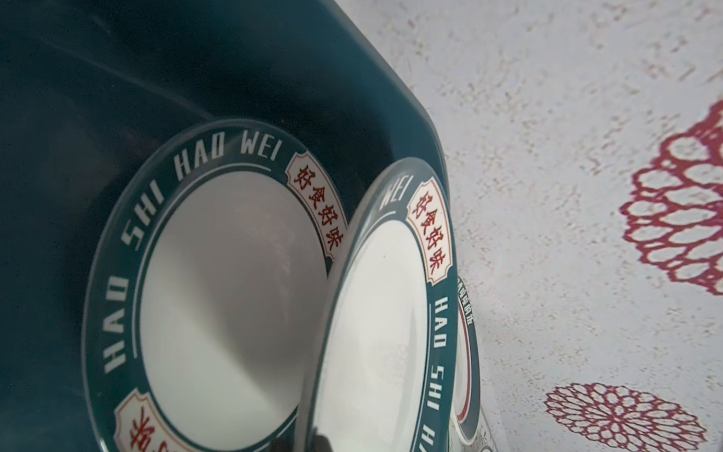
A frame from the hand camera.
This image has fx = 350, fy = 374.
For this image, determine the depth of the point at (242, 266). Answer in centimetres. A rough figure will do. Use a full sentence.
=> Relative to the camera, the point at (242, 266) sits at a depth of 17cm.
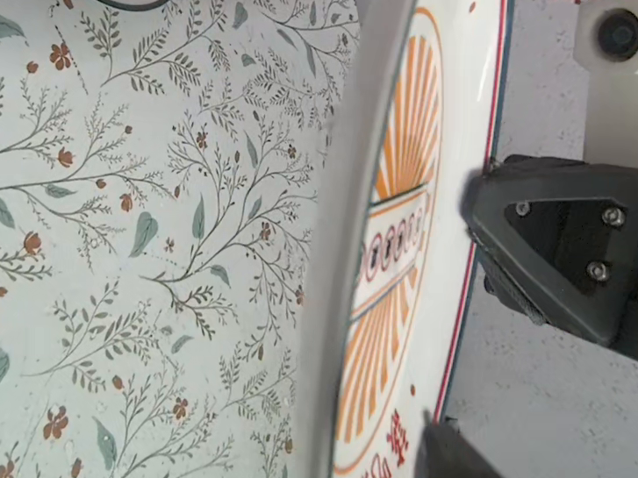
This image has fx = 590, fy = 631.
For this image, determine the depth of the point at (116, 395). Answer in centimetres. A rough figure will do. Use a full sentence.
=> Relative to the camera, the point at (116, 395) sits at a depth of 37cm.
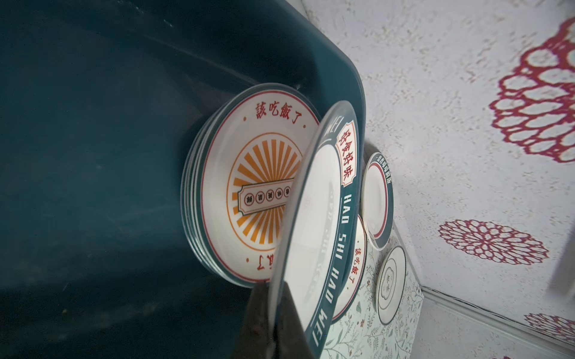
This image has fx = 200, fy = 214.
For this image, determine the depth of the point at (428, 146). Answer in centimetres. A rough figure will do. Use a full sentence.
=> Relative to the camera, the point at (428, 146) sits at a depth of 36cm.
